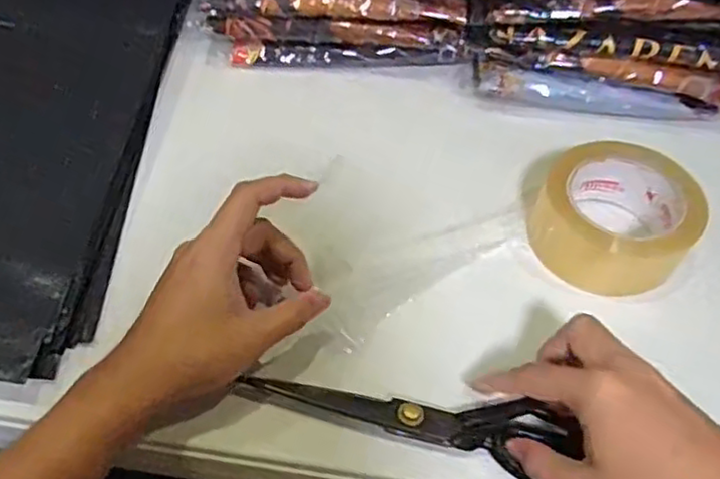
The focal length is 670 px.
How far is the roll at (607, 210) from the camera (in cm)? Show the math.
Opposite edges: (525, 219), (708, 219)
Real size ~ 13.3 cm
Apparent size = 708 - 525 = 183 px
Depth = focal length * real size / apparent size = 670 * 13.3 / 183 = 48.7 cm
